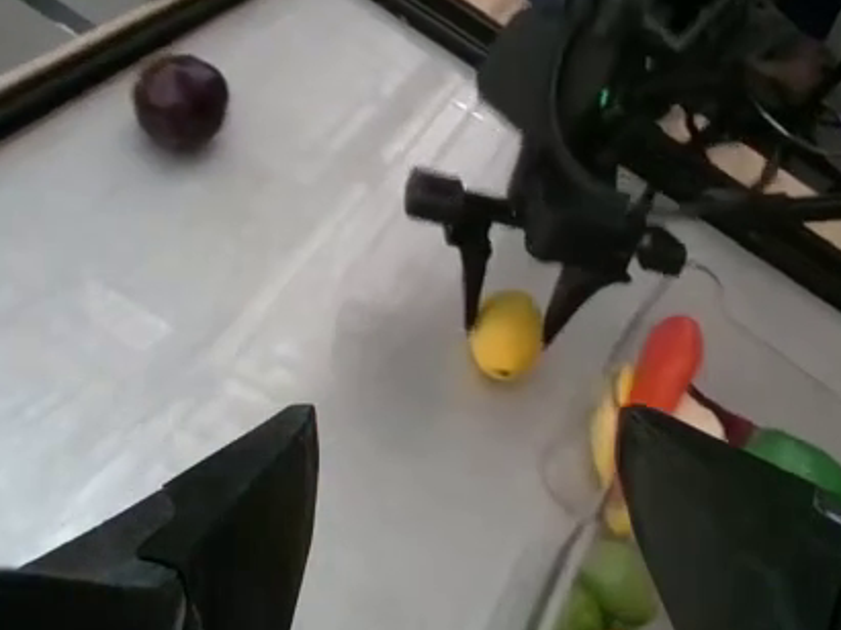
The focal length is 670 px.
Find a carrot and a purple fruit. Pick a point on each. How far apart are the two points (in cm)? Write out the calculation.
Carrot: at (672, 348), depth ≈ 43.7 cm
Purple fruit: at (181, 91), depth ≈ 45.5 cm
Gap across the image ≈ 37.6 cm
Depth gap = 45.5 − 43.7 = 1.8 cm
Straight-line distance = √(gap across the image² + depth gap²) = √(37.6² + 1.8²) = 37.6 cm
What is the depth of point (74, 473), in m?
0.353
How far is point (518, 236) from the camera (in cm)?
56.7
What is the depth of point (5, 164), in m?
0.436
